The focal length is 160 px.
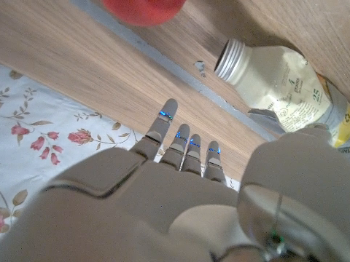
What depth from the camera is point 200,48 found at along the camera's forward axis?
0.194m

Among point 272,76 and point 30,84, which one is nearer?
point 272,76

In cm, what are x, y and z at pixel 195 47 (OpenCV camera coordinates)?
(2.6, -9.3, 19.6)

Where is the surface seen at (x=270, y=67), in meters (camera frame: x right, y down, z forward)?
(0.085, -0.052, 0.134)

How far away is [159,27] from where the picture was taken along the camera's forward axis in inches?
7.48

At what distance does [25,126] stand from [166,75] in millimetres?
303

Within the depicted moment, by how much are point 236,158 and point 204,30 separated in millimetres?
315

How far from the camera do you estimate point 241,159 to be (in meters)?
0.406

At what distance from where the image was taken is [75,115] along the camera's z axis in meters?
0.397

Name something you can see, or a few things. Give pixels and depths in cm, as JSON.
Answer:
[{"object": "bottle", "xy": [285, 84], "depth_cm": 13.4}]

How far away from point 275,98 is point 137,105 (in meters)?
0.256

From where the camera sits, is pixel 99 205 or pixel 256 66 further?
pixel 256 66

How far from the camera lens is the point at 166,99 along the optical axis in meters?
0.291

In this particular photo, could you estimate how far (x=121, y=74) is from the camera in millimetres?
274

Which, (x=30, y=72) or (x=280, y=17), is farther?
(x=30, y=72)

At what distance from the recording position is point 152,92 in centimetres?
28.6

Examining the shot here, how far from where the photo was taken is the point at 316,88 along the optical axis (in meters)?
0.135

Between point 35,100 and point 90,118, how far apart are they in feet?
0.333
